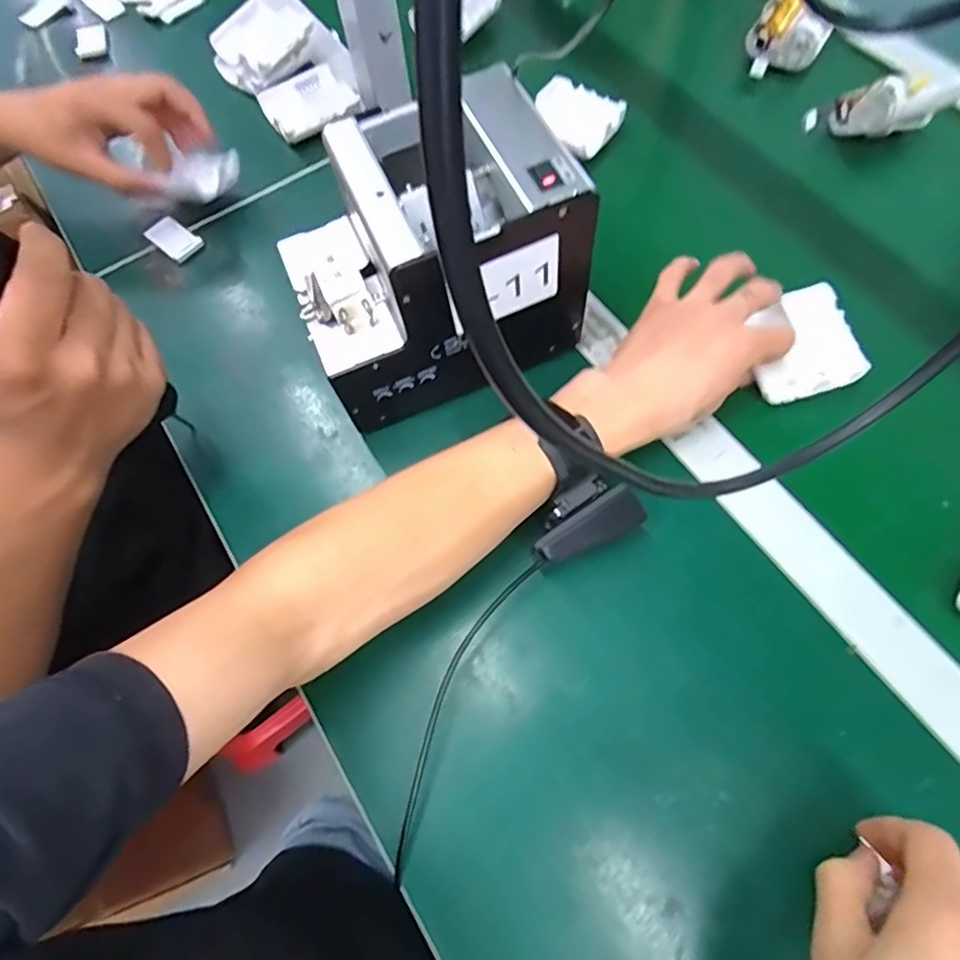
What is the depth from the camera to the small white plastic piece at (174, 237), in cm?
52.2
